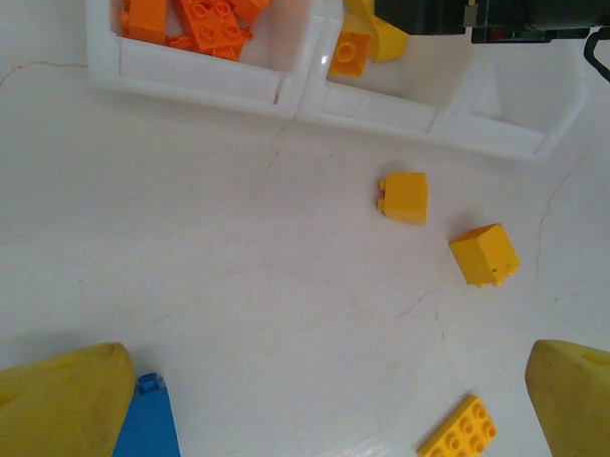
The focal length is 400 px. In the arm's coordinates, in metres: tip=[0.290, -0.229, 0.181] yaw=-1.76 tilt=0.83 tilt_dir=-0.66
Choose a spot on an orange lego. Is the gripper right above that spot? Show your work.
Orange lego: pixel (144, 14)
Going straight down, the gripper lands at: (207, 340)
Offset right in the picture ≈ -0.055 m
Offset up in the picture ≈ 0.183 m
Picture right, in the arm's axes = (cos(yaw), sin(yaw)) = (cos(-1.76), sin(-1.76)) = (-0.188, -0.982)
Picture up, in the arm's axes = (-sin(yaw), cos(yaw)) = (0.982, -0.188)
Move = offset right × picture right + offset up × picture up = -0.055 × (-0.188, -0.982) + 0.183 × (0.982, -0.188) = (0.190, 0.020) m
New position = tip + move = (0.290, -0.229) + (0.190, 0.020) = (0.480, -0.209) m
Length of the move = √(0.190² + 0.020²) = 0.191 m
Lined up (within 0.02 m)? 0.191 ≥ 0.02, so no
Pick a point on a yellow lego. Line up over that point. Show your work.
Yellow lego: pixel (483, 251)
Going straight down, the gripper lands at: (207, 340)
Offset right in the picture ≈ 0.197 m
Offset up in the picture ≈ 0.061 m
Picture right, in the arm's axes = (cos(yaw), sin(yaw)) = (cos(-1.76), sin(-1.76)) = (-0.188, -0.982)
Picture up, in the arm's axes = (-sin(yaw), cos(yaw)) = (0.982, -0.188)
Move = offset right × picture right + offset up × picture up = 0.197 × (-0.188, -0.982) + 0.061 × (0.982, -0.188) = (0.023, -0.205) m
New position = tip + move = (0.290, -0.229) + (0.023, -0.205) = (0.313, -0.434) m
Length of the move = √(0.023² + (-0.205)²) = 0.206 m
Lined up before the move (within 0.02 m)? 0.206 ≥ 0.02, so no
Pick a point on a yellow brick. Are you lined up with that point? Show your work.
Yellow brick: pixel (405, 190)
Going straight down, the gripper lands at: (207, 340)
Offset right in the picture ≈ 0.133 m
Offset up in the picture ≈ 0.105 m
Picture right, in the arm's axes = (cos(yaw), sin(yaw)) = (cos(-1.76), sin(-1.76)) = (-0.188, -0.982)
Picture up, in the arm's axes = (-sin(yaw), cos(yaw)) = (0.982, -0.188)
Move = offset right × picture right + offset up × picture up = 0.133 × (-0.188, -0.982) + 0.105 × (0.982, -0.188) = (0.078, -0.150) m
New position = tip + move = (0.290, -0.229) + (0.078, -0.150) = (0.368, -0.379) m
Length of the move = √(0.078² + (-0.150)²) = 0.169 m
Lined up (within 0.02 m)? 0.169 ≥ 0.02, so no
